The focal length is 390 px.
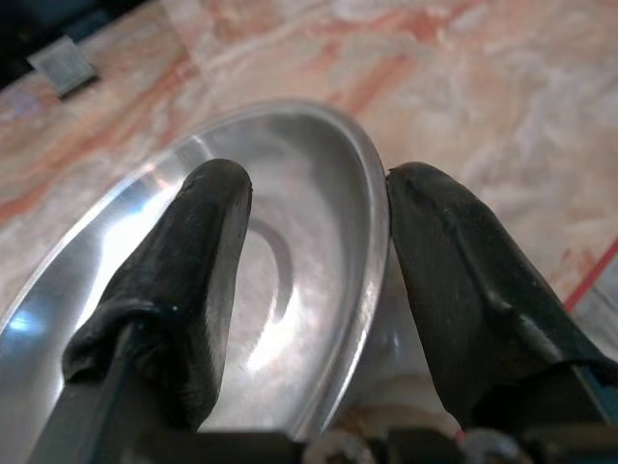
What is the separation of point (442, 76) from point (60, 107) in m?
0.477

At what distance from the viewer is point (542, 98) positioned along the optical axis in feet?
0.615

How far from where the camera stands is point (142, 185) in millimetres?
202

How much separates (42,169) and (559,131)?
409 millimetres

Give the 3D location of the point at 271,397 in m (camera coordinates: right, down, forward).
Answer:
(-0.012, 0.056, 0.129)

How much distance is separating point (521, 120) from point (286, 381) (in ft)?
0.516

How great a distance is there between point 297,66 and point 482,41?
144 mm

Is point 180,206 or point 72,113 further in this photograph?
point 72,113

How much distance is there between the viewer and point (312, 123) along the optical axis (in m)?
0.153

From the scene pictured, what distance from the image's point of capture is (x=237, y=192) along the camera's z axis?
0.278 ft

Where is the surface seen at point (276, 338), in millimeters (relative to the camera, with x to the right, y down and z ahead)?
(-11, 40, 141)

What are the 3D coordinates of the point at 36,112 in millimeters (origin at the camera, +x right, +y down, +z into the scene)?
(-361, -153, 514)

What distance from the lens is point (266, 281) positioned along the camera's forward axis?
0.158 metres

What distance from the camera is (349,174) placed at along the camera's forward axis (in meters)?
0.135

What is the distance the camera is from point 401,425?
0.357 feet

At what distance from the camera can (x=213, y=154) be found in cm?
19.1

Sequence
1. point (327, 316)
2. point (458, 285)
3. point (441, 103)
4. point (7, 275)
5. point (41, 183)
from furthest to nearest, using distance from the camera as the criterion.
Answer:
point (41, 183), point (7, 275), point (441, 103), point (327, 316), point (458, 285)

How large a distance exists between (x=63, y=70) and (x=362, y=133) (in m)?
0.532

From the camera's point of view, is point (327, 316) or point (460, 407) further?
point (327, 316)

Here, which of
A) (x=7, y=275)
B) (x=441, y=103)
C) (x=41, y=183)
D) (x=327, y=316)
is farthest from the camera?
(x=41, y=183)

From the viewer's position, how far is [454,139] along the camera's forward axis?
0.188m

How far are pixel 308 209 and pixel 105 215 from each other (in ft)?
0.377
